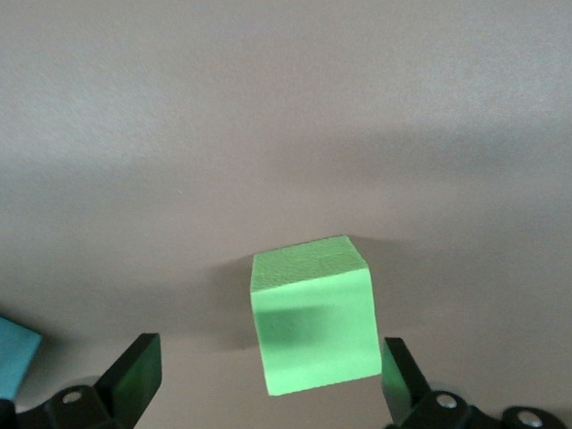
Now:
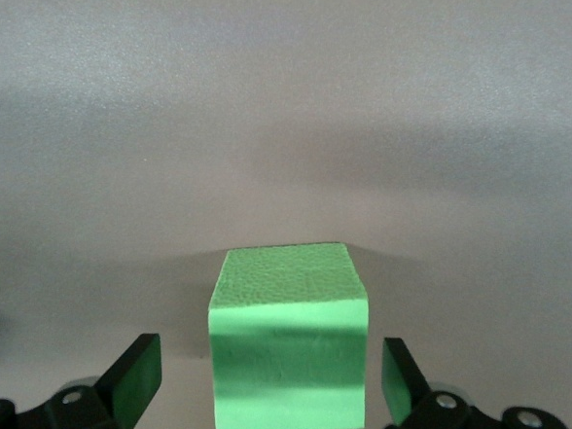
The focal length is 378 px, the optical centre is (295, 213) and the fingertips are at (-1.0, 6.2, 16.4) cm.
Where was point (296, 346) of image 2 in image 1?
[320, 312]
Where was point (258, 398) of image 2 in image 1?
[297, 359]
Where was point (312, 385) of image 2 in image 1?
[336, 343]
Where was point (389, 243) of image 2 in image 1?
[384, 230]
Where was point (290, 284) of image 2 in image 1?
[308, 268]
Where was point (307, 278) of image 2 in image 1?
[321, 262]
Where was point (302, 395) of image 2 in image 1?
[329, 352]
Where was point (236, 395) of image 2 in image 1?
[280, 359]
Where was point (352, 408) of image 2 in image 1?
[370, 357]
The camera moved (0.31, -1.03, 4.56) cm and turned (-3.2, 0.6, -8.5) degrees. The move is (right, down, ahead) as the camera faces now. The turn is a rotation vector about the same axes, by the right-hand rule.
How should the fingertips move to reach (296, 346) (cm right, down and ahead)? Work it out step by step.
Match in image 1: (320, 312)
Lens distortion: small
Corrected for the turn = (320, 312) rotated by (3.2, -0.6, 8.5) degrees = (303, 292)
Disparity in y = 292 - 346 = -54 px
Pixels from centre = 292 - 213 = 79 px
Depth = (focal length * move down - pixels from centre * move ahead) / disparity = (378 * (-1.03) - 79 * 4.56) / (-54) = (-389.34 - 360.24) / (-54) = -749.58 / (-54) = 13.9 cm
Right of the camera = (x - centre x) * depth / focal length = (296 - 295) * 13.9 / 378 = 0.0 cm
Down from the camera = (y - centre y) * depth / focal length = (346 - 213) * 13.9 / 378 = 4.9 cm
From the fingertips = (right, down, depth) - fingertips = (0.0, 4.9, 13.9) - (-1.0, 6.2, 16.4) = (1.0, -1.3, -2.5) cm
Between the fingers? maybe
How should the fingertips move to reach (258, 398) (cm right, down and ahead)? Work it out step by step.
Match in image 1: (297, 359)
Lens distortion: small
Corrected for the turn = (297, 359) rotated by (3.2, -0.6, 8.5) degrees = (273, 334)
Disparity in y = 334 - 398 = -64 px
Pixels from centre = 334 - 213 = 121 px
Depth = (focal length * move down - pixels from centre * move ahead) / disparity = (378 * (-1.03) - 121 * 4.56) / (-64) = (-389.34 - 551.76) / (-64) = -941.1 / (-64) = 14.7 cm
Right of the camera = (x - centre x) * depth / focal length = (258 - 295) * 14.7 / 378 = -1.4 cm
Down from the camera = (y - centre y) * depth / focal length = (398 - 213) * 14.7 / 378 = 7.2 cm
From the fingertips = (right, down, depth) - fingertips = (-1.4, 7.2, 14.7) - (-1.0, 6.2, 16.4) = (-0.4, 1.0, -1.7) cm
Between the fingers? yes
